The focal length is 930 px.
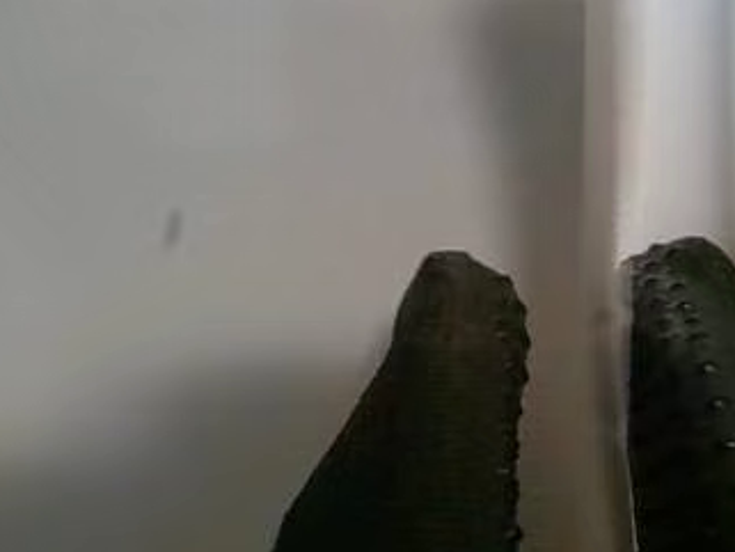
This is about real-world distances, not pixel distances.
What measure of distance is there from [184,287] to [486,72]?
0.185ft

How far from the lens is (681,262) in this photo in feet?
0.286

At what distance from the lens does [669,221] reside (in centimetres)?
10.0

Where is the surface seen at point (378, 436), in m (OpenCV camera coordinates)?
(0.001, 0.012, 0.071)

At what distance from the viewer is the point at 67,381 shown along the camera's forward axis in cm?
12.6

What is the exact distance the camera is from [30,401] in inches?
4.90

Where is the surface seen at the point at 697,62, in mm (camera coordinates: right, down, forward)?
(37, -24, 101)

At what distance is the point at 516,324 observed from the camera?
88mm

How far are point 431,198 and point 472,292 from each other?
5.0cm

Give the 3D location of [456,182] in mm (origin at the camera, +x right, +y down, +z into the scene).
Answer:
(13, -14, 136)

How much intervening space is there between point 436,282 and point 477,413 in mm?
24

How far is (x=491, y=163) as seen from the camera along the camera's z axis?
0.135 meters

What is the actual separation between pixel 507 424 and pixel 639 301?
0.022 meters

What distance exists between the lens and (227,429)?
0.122 m

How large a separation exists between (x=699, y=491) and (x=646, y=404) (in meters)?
0.014

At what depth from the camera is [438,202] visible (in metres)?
0.136

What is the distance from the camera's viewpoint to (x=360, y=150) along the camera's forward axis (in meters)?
0.145

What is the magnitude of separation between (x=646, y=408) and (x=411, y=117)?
0.259 ft
